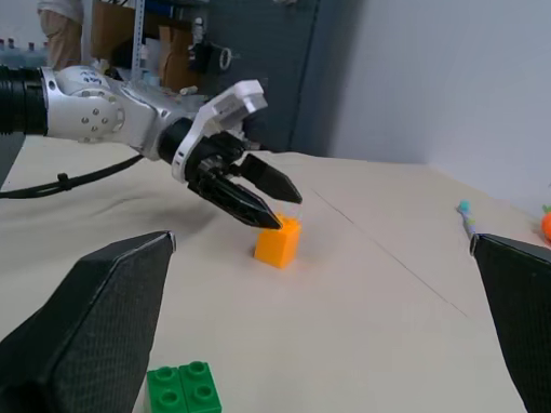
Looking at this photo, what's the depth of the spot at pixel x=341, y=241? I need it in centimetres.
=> 48.2
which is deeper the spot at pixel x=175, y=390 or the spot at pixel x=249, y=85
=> spot at pixel x=249, y=85
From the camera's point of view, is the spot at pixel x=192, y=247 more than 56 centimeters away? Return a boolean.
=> False
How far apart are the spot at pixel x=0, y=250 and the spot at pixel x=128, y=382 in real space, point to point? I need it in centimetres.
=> 33.0
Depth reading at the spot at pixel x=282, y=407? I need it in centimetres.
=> 24.4
